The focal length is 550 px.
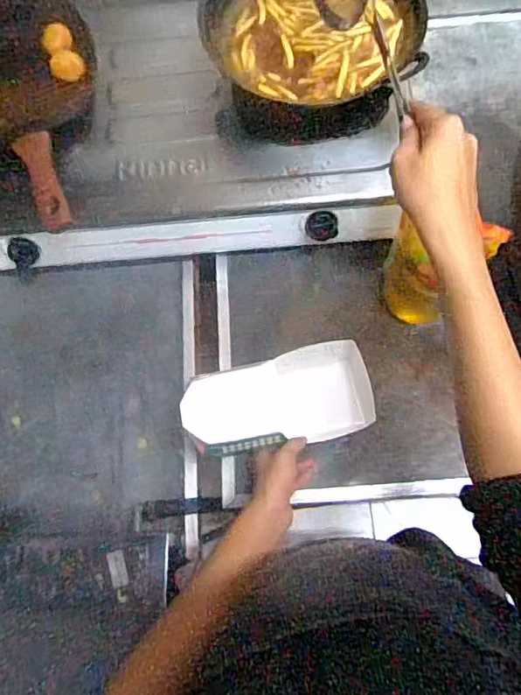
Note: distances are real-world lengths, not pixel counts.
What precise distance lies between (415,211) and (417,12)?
0.370 m

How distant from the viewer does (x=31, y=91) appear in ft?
2.500

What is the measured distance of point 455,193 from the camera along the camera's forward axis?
0.440m

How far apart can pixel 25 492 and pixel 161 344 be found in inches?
10.57

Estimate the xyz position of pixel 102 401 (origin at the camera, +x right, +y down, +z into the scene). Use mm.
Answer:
(-226, 77, 790)

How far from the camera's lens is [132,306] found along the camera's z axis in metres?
0.836

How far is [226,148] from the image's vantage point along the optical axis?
767 millimetres

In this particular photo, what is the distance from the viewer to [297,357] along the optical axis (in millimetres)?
720

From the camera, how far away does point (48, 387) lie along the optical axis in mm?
803

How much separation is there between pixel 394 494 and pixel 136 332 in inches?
17.10

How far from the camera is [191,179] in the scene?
2.521 feet

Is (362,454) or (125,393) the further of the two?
(125,393)

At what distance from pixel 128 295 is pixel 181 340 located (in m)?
0.114

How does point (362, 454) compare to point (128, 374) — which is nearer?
point (362, 454)

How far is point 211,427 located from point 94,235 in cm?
32.4

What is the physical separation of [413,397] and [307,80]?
0.440 meters

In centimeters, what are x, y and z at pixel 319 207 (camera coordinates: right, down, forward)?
(8.2, -19.5, 76.6)

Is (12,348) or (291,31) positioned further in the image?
(12,348)

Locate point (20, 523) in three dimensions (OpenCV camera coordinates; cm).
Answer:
(-30.0, 22.1, 69.0)

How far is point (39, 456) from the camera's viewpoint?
29.43 inches

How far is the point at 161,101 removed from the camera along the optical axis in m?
0.792
